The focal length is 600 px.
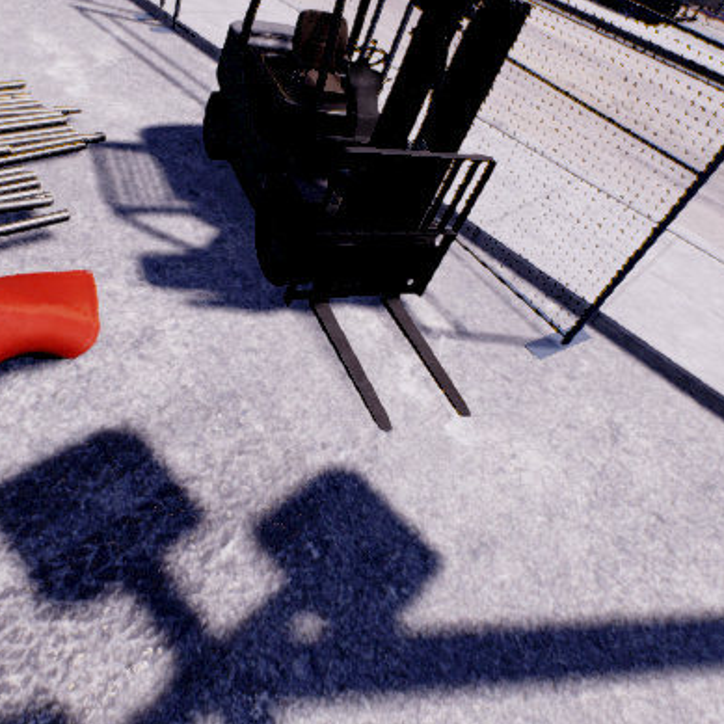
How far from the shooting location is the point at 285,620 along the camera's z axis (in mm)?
2810

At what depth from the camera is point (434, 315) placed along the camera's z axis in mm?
4786

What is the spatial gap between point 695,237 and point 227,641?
22.4 feet

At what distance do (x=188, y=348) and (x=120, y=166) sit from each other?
2.09 metres

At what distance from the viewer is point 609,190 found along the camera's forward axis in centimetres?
745

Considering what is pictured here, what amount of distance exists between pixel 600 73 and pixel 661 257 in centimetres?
853

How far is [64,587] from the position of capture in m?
2.50

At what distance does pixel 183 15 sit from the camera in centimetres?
706

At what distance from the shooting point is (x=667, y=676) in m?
3.43

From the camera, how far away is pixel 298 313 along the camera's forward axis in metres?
4.22

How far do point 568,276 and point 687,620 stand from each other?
291 centimetres

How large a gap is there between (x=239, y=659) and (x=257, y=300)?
7.49 ft

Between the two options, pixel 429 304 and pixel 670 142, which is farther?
pixel 670 142

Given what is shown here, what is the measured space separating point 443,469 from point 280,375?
3.71 feet

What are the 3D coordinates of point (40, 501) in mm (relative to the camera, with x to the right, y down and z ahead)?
(-1511, 649, 2678)

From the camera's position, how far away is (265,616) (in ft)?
9.13

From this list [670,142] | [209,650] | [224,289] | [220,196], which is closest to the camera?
[209,650]

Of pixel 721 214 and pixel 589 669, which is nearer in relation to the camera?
pixel 589 669

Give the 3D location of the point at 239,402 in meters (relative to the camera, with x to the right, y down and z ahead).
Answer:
(-0.74, 0.23, 3.50)

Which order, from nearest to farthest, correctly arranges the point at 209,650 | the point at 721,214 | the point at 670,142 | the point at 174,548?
the point at 209,650 < the point at 174,548 < the point at 721,214 < the point at 670,142

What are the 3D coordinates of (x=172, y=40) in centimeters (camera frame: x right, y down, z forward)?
(-237, -403, 677)

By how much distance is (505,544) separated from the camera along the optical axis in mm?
3577
